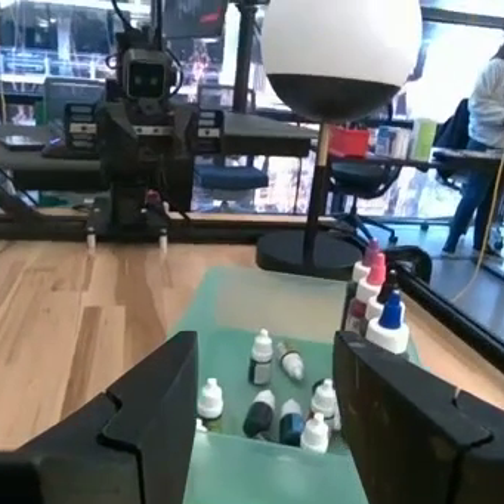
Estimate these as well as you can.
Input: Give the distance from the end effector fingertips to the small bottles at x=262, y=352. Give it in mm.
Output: 307 millimetres.
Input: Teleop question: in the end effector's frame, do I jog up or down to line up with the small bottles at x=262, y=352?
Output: Down.
